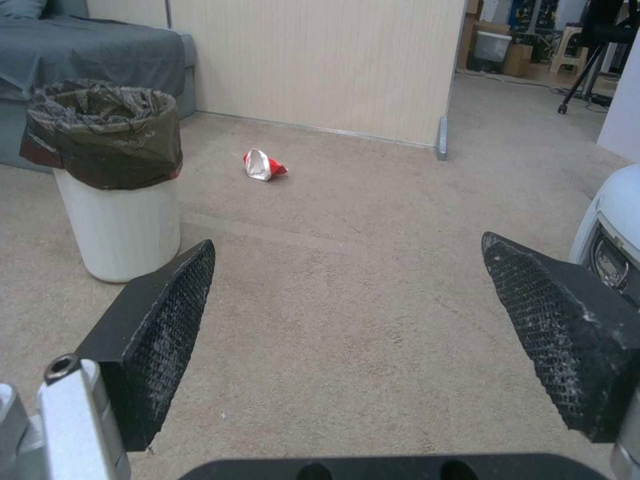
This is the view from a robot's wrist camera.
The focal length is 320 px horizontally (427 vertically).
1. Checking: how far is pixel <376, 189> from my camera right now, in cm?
109.0
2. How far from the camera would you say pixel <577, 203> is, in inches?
46.1
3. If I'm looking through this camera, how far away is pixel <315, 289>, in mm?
678
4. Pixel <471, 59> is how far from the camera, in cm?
355.2
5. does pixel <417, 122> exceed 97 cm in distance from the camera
yes
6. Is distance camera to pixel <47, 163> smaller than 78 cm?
yes
